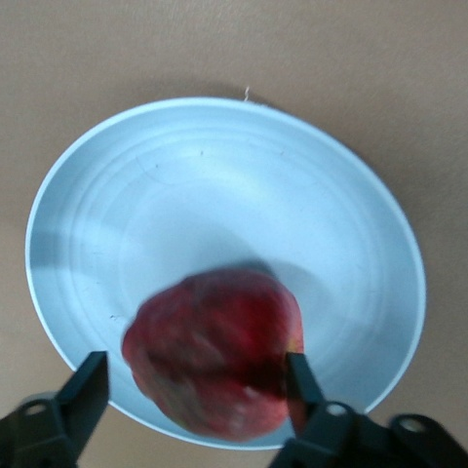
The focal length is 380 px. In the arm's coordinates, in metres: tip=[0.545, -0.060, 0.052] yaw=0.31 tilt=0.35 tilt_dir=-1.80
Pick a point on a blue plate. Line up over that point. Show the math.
Blue plate: pixel (197, 196)
Going straight down, the gripper lands at: (196, 381)
Error right in the picture: about -0.010 m
Error up in the picture: about 0.066 m
Picture right, in the arm's axes = (cos(yaw), sin(yaw)) = (cos(0.31), sin(0.31)) = (0.952, 0.305)
Picture up, in the arm's axes = (-sin(yaw), cos(yaw)) = (-0.305, 0.952)
Move = error right * picture right + error up * picture up = -0.010 * (0.952, 0.305) + 0.066 * (-0.305, 0.952) = (-0.030, 0.060) m
New position = tip + move = (0.545, -0.060) + (-0.030, 0.060) = (0.515, 0.000) m
Distance to move = sqrt((-0.030)^2 + 0.060^2) = 0.067 m
Already lined up (within 0.02 m)? 0.067 >= 0.02, so no
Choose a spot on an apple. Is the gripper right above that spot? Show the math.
Apple: pixel (213, 351)
Going straight down, the gripper lands at: (196, 381)
Error right in the picture: about 0.009 m
Error up in the picture: about 0.022 m
Picture right, in the arm's axes = (cos(yaw), sin(yaw)) = (cos(0.31), sin(0.31)) = (0.952, 0.305)
Picture up, in the arm's axes = (-sin(yaw), cos(yaw)) = (-0.305, 0.952)
Move = error right * picture right + error up * picture up = 0.009 * (0.952, 0.305) + 0.022 * (-0.305, 0.952) = (0.002, 0.024) m
New position = tip + move = (0.545, -0.060) + (0.002, 0.024) = (0.547, -0.036) m
Distance to move = sqrt(0.002^2 + 0.024^2) = 0.024 m
Lined up (within 0.02 m)? 0.024 >= 0.02, so no
